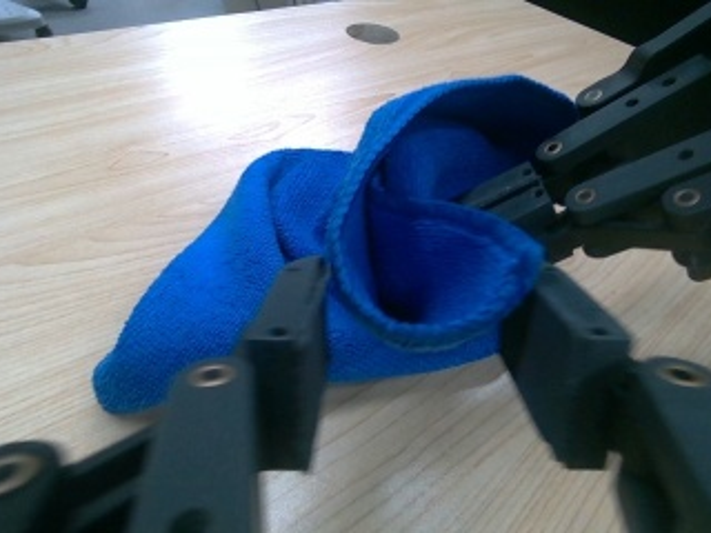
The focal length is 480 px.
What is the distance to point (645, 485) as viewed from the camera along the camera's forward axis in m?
0.065

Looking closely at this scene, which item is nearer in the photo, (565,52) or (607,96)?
(607,96)

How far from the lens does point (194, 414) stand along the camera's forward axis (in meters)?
0.065

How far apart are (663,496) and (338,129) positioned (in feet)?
0.925

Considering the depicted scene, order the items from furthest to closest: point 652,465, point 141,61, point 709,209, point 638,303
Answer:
point 141,61
point 638,303
point 709,209
point 652,465

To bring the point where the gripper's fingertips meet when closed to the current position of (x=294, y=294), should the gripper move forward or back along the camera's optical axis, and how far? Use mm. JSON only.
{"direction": "back", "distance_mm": 23}

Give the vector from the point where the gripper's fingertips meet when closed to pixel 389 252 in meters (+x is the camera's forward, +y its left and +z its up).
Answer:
(0.028, 0.002, 0.012)

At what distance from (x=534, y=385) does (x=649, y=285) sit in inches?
7.65

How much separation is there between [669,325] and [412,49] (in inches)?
12.27

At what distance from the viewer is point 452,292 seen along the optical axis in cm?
10.6

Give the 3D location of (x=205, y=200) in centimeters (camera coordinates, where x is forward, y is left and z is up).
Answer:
(24.9, 7.7, 3.4)

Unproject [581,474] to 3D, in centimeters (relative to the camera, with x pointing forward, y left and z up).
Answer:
(16.7, -7.9, -7.3)

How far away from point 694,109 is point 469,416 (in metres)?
0.122

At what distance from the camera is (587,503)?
160 mm

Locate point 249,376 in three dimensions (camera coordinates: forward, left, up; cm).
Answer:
(7.4, 1.6, -1.7)

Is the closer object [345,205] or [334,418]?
[345,205]

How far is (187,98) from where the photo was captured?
12.61 inches

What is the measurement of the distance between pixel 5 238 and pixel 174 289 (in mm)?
106

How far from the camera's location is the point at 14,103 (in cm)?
29.5

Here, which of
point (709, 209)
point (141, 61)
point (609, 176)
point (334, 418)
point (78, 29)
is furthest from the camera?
point (78, 29)

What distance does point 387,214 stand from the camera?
135 millimetres

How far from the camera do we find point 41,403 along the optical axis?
166mm

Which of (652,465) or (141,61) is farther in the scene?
(141,61)

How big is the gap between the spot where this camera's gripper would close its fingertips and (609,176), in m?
0.066

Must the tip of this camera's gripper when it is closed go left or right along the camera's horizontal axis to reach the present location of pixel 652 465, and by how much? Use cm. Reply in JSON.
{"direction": "right", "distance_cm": 2.7}

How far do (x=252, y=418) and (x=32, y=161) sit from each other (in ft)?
0.856

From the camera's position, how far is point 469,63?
1.364ft
